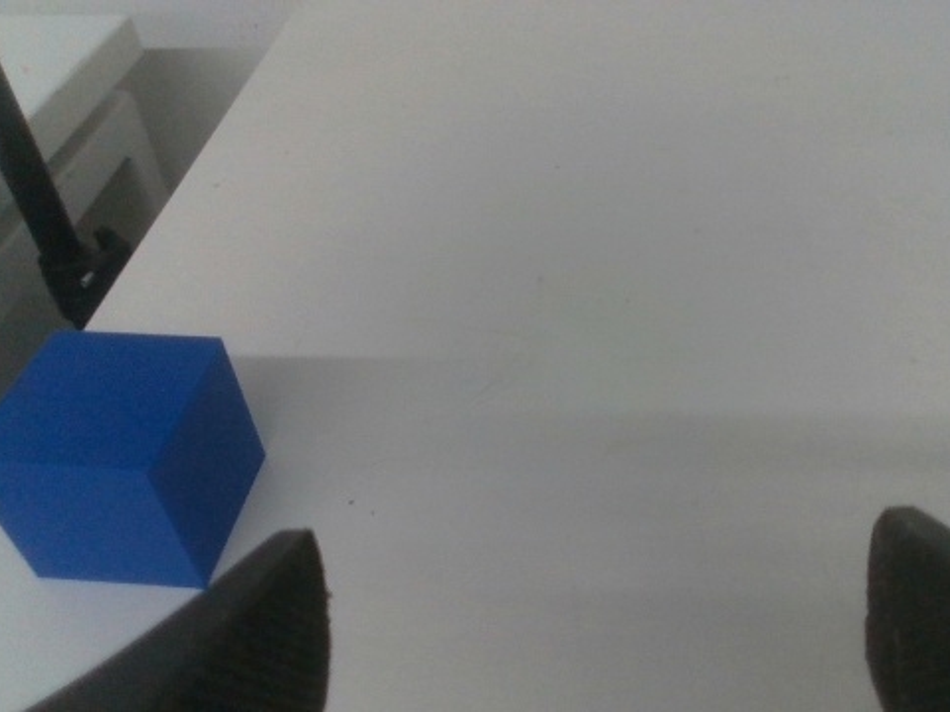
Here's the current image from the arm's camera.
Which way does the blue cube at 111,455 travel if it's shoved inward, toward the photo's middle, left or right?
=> Right
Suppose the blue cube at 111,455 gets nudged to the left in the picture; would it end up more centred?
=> No
